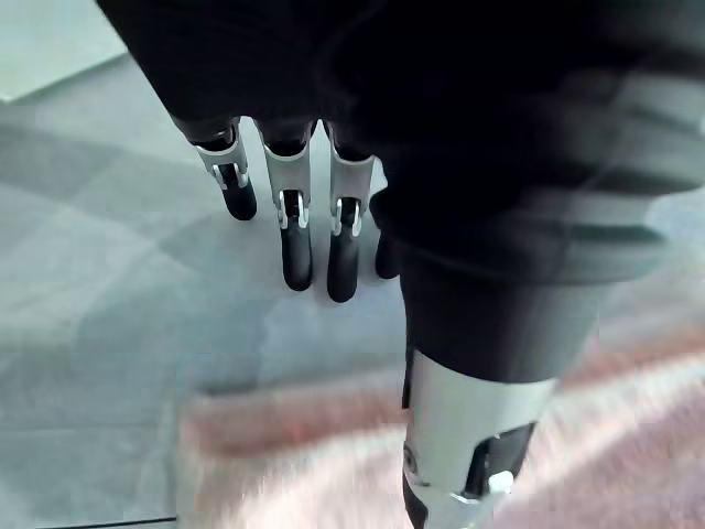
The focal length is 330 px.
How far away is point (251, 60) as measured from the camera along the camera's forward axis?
60mm

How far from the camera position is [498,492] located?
2.65 inches

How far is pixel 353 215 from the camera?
0.419 ft

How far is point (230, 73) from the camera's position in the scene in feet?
0.216

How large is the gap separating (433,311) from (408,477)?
0.159ft

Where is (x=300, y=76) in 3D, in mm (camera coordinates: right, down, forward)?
(-11, -36, 61)

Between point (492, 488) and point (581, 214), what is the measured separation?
2.19 inches

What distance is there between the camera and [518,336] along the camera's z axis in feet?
0.176

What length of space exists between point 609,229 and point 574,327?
0.016 meters

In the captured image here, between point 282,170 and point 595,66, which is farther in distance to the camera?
point 282,170

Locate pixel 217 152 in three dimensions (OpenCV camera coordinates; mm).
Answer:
(-53, -46, 124)

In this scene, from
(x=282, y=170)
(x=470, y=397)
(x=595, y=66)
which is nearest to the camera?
(x=595, y=66)

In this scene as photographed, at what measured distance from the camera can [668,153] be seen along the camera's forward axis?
0.045 meters

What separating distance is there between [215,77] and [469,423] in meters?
0.085

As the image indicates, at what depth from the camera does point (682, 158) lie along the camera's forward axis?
4.5 centimetres

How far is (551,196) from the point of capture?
0.047 metres

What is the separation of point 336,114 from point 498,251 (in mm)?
38

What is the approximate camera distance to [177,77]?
7.1cm

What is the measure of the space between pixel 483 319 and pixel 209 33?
0.066m

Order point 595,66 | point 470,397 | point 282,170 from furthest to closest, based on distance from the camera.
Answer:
point 282,170, point 470,397, point 595,66

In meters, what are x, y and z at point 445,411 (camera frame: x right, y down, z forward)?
(0.016, 0.026, 0.064)

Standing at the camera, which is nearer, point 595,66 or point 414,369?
point 595,66
